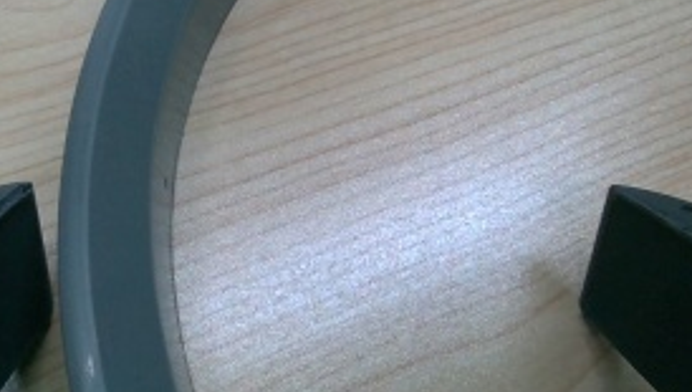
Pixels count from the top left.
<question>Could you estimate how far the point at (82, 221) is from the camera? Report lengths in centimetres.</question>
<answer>around 7.3 centimetres</answer>
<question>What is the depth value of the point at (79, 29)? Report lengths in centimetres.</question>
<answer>around 11.3 centimetres</answer>
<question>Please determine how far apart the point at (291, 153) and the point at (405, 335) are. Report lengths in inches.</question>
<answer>around 1.6 inches</answer>
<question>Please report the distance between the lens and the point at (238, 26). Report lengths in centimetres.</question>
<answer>around 11.8 centimetres</answer>
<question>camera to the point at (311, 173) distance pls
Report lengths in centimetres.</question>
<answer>around 10.6 centimetres</answer>
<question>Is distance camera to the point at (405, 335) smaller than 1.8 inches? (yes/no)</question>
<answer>no</answer>
